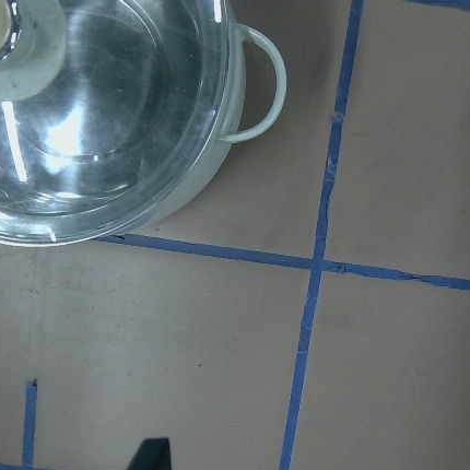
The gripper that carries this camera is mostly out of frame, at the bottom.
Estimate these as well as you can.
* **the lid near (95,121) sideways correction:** left by 15.2 centimetres
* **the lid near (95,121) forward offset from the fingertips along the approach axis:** 22.6 centimetres
